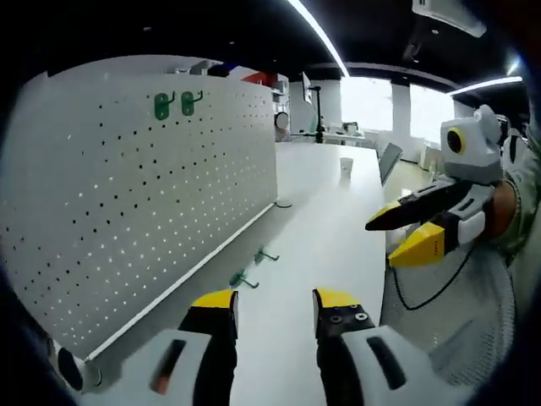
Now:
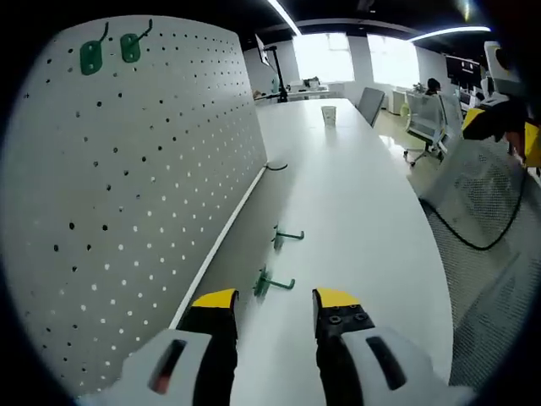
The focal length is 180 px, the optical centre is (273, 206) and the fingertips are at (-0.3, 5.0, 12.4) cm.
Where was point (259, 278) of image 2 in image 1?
[237, 275]
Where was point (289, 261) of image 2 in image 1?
[261, 272]
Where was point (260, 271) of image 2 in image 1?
[239, 271]
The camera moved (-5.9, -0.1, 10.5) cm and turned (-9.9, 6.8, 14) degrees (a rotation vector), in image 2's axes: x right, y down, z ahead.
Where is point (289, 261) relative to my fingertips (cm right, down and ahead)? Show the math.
In image 1: (261, 272)
Lens distortion: small
Corrected for the turn = (261, 272) rotated by (9.9, -6.8, -14) degrees = (253, 243)
Shift in x = 253 - 289 = -36 px
Pixels from centre = 253 - 273 = -20 px
Depth = (focal length · move right - pixels from centre · move ahead) / shift = (180 · (-5.9) - (-20) · 10.5) / (-36) = (-1062 - (-210)) / (-36) = -852 / (-36) = 23.7 cm
Right of the camera ≈ 2.2 cm
Down from the camera ≈ 7.5 cm
Offset = (right, down, depth) - fingertips = (2.2, 7.5, 23.7) - (-0.3, 5.0, 12.4) = (2.5, 2.5, 11.3) cm
Between the fingers? no
